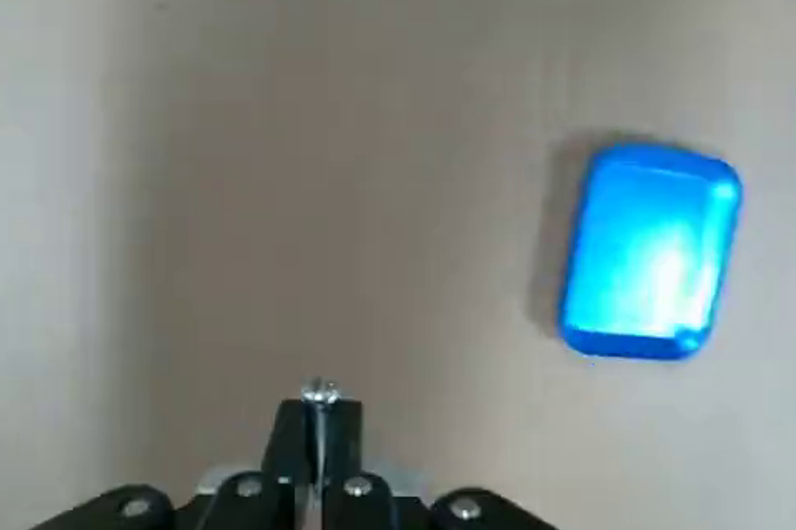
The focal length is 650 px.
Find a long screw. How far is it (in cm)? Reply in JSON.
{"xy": [318, 399], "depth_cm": 14.5}
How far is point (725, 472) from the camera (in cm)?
37.6
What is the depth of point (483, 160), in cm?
31.8
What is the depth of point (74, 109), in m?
0.28
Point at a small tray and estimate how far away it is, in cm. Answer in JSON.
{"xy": [651, 249], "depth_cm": 32.4}
